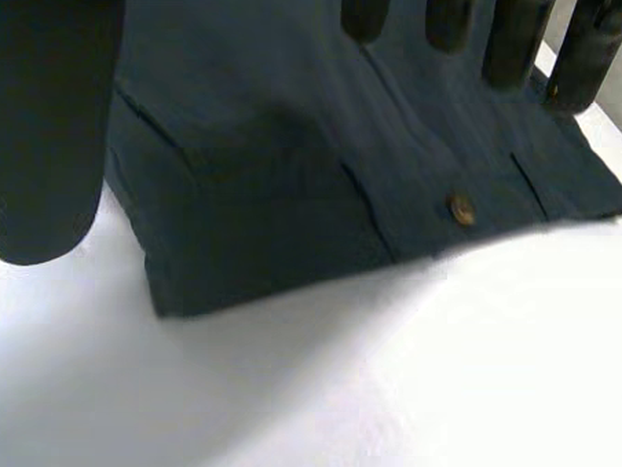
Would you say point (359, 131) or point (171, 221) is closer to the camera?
point (171, 221)

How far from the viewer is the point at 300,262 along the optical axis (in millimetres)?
219

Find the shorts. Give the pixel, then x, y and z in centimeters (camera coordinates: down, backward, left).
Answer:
(278,159), at (-3.4, -24.6, 1.4)

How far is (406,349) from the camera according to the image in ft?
0.734

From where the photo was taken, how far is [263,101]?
26.1 cm

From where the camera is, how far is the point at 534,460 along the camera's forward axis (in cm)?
22.8

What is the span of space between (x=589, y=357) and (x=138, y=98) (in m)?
0.265

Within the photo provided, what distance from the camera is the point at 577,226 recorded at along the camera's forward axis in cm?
37.9

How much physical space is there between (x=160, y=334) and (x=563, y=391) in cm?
19.9

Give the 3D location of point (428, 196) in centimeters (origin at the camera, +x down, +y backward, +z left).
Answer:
(-2.0, -29.3, -6.5)

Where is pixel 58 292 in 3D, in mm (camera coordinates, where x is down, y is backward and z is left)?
(17, -166, 74)

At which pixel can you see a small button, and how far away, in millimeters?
(463, 210), 304 millimeters

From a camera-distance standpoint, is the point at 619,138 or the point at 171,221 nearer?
the point at 171,221

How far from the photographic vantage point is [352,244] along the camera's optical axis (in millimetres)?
242

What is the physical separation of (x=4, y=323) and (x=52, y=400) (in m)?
0.025

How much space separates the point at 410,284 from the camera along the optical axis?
24.8 cm

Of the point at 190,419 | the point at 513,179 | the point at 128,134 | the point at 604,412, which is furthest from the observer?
the point at 513,179

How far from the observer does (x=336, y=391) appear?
0.195 metres

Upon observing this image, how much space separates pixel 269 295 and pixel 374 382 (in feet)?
0.170
